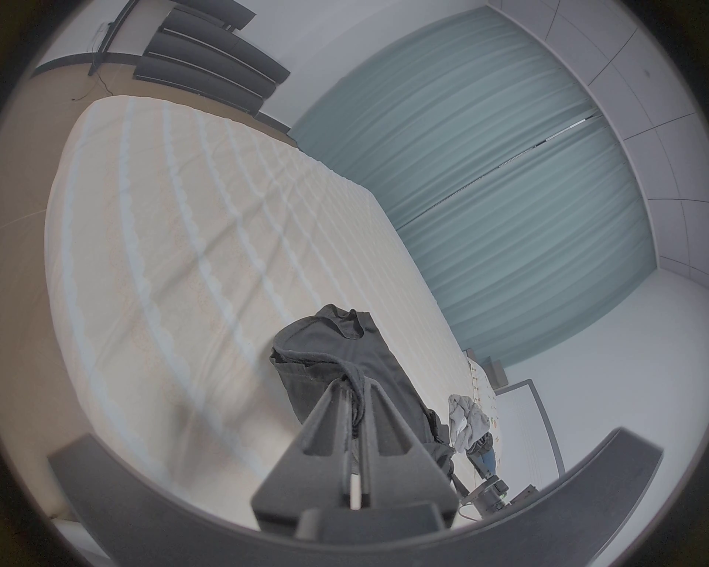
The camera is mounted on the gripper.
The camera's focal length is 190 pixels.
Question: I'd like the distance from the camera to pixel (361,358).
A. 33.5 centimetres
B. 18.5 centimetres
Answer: A. 33.5 centimetres

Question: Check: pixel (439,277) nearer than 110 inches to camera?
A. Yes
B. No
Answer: A. Yes

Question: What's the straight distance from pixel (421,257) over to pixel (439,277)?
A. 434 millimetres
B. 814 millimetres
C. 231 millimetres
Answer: C. 231 millimetres

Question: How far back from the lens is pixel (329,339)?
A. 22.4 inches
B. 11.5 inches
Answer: B. 11.5 inches

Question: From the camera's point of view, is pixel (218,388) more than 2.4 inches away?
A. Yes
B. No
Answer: A. Yes

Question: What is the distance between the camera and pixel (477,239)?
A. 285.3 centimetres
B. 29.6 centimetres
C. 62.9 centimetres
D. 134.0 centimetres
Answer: D. 134.0 centimetres

